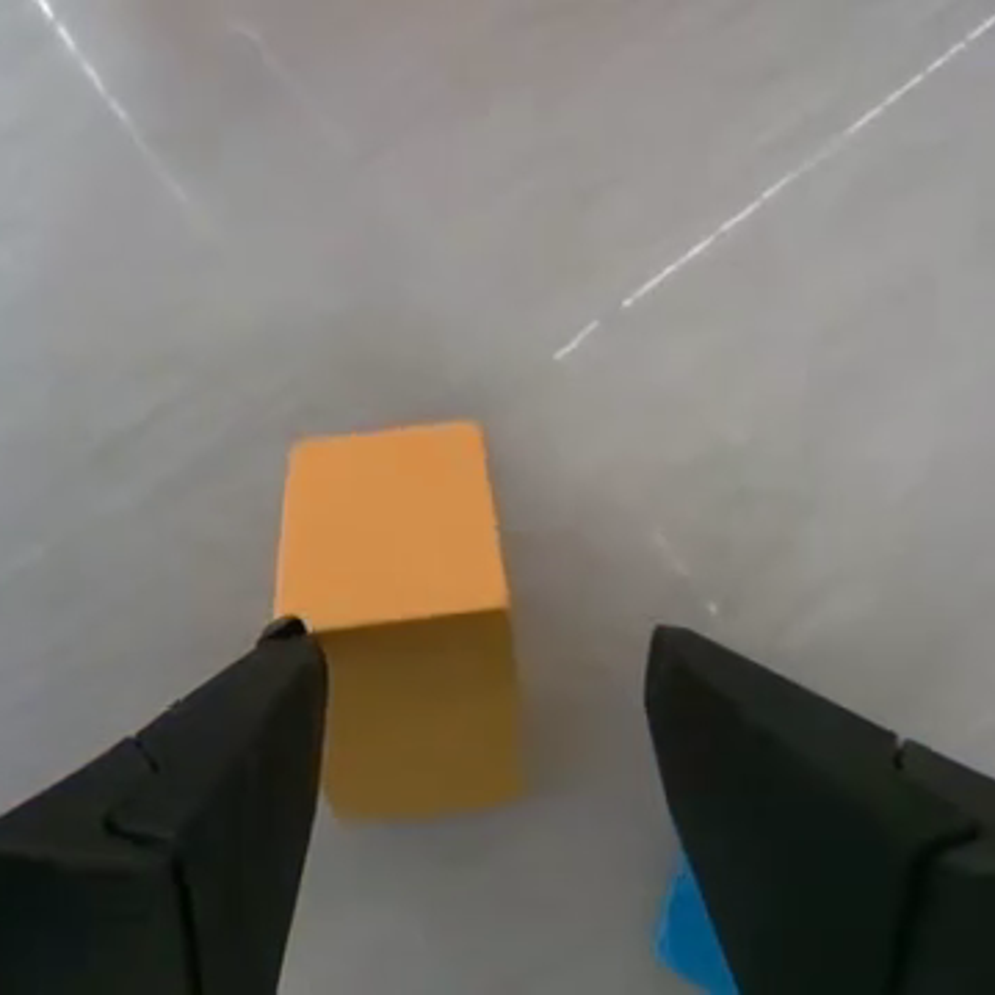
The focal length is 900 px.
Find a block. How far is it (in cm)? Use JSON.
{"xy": [391, 565], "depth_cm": 11.5}
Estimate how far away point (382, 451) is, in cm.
13.1
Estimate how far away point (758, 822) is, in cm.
7.9
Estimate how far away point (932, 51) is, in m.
0.141
